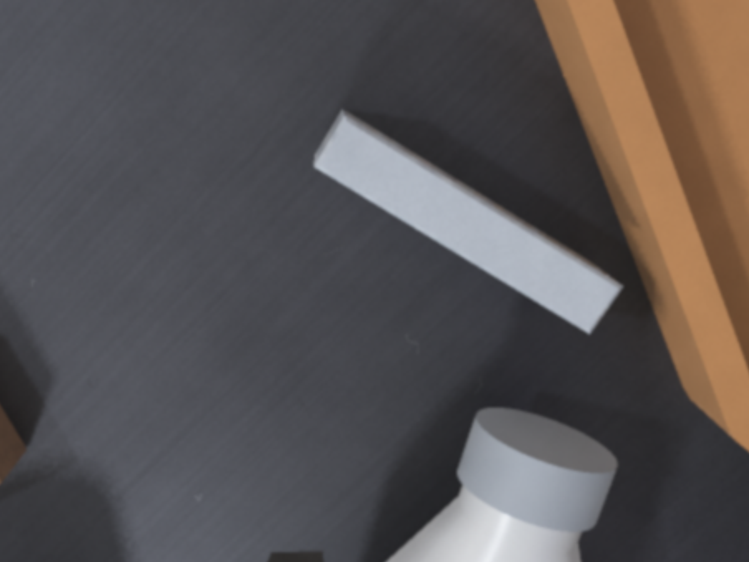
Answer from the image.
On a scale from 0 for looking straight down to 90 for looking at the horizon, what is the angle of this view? 13°
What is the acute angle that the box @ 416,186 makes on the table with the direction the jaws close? 32°
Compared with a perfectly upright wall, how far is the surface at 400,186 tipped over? 90°
